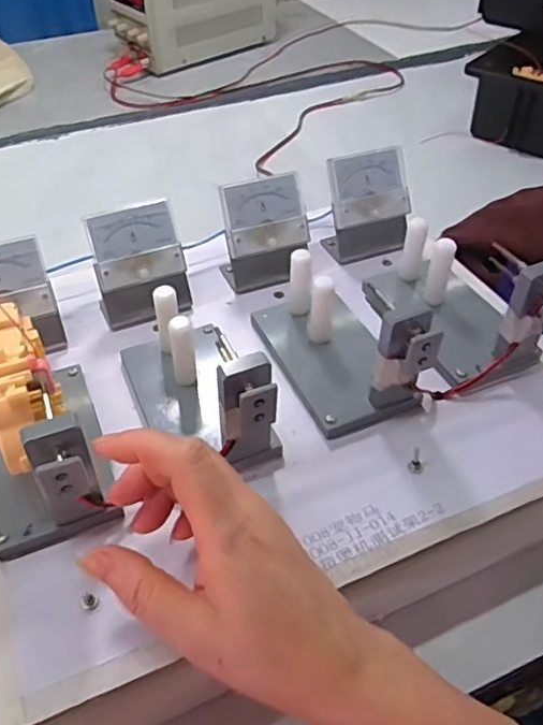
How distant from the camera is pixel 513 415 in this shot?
40.0 cm

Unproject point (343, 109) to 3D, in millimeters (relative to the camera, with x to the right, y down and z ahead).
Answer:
(104, -367, 884)

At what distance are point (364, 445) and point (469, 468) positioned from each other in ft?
0.201

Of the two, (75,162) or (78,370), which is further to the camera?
(75,162)

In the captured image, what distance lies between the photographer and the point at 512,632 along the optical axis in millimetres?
383

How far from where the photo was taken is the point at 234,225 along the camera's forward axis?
1.520 ft

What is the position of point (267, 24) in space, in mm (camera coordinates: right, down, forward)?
(-7, -588, 1047)

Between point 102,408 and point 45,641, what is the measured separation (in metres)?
0.147

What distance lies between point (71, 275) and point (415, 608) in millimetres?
353

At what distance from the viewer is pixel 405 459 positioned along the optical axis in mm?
376

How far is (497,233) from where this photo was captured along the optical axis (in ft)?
1.897

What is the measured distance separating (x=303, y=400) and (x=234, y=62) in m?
0.824

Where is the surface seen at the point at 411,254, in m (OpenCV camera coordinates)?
(0.106, -0.083, 0.472)

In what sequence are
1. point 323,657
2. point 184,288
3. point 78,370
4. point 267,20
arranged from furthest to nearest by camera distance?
point 267,20 → point 184,288 → point 78,370 → point 323,657

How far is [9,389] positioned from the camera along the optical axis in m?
0.303

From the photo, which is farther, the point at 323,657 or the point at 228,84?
the point at 228,84

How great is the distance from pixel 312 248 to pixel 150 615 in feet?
1.144

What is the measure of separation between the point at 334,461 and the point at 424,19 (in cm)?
180.5

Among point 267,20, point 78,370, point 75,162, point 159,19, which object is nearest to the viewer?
point 78,370

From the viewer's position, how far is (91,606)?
0.310 m

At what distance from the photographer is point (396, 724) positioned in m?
0.262

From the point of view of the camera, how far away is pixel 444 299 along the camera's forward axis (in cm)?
46.9
